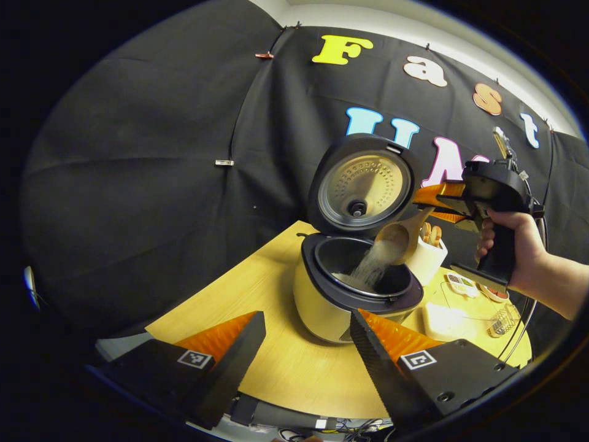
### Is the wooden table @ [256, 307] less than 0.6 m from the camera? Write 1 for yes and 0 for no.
1

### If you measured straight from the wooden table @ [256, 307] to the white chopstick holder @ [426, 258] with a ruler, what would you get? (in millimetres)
510 mm

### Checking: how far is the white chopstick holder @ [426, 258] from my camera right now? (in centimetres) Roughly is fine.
50 cm

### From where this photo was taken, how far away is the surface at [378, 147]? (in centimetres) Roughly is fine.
30 cm

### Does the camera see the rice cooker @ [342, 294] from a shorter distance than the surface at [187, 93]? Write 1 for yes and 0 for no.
1

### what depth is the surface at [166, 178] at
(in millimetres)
592 mm

